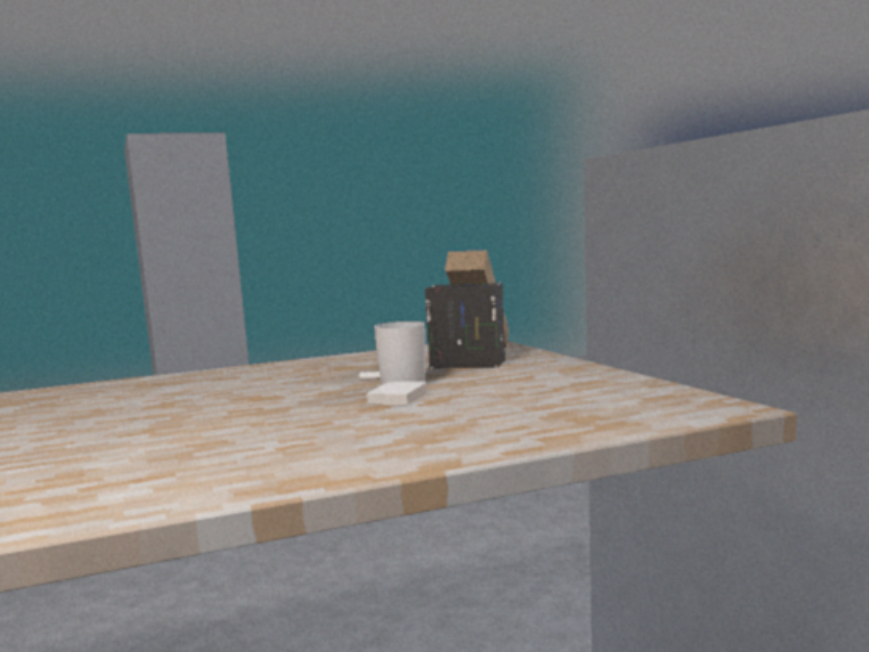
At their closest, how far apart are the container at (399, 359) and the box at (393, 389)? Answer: 0.010 m.
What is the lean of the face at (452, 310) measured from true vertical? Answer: 0°.
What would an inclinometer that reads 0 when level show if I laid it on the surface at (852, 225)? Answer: 90°.
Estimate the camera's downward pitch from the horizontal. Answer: 7°.
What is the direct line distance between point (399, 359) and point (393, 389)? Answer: 0.064 m.
